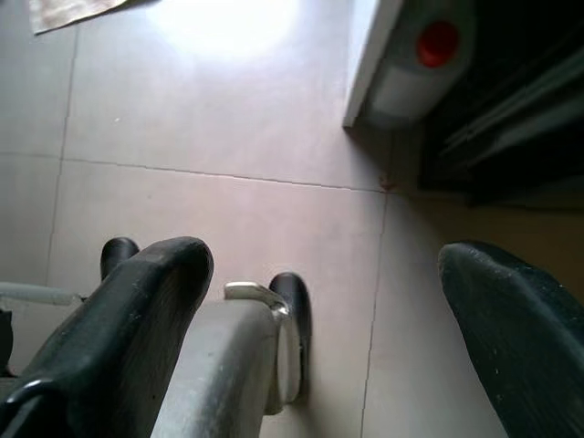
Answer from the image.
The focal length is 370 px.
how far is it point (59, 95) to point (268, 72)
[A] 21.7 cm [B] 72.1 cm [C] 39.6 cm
C
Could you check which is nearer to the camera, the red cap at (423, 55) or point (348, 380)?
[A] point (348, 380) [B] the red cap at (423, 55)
B
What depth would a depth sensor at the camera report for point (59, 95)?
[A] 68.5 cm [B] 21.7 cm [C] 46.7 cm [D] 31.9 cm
A
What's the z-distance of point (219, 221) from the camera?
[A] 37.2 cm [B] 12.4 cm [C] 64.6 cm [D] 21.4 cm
C
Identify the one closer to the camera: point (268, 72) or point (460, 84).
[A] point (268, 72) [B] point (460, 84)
B
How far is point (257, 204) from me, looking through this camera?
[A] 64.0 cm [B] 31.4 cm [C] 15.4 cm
A
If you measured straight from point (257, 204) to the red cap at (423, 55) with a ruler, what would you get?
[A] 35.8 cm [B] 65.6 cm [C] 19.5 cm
A
